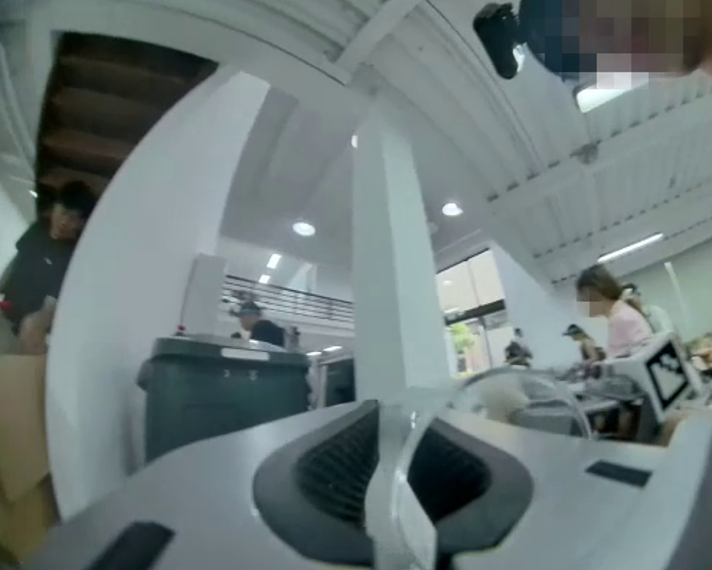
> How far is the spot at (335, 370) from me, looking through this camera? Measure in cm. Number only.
102
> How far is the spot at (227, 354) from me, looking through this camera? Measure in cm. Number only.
54
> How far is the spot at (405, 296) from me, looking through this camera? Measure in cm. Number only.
60
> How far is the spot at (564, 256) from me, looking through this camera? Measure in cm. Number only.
260
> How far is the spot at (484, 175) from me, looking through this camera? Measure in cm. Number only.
171
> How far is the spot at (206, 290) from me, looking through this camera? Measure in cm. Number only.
162
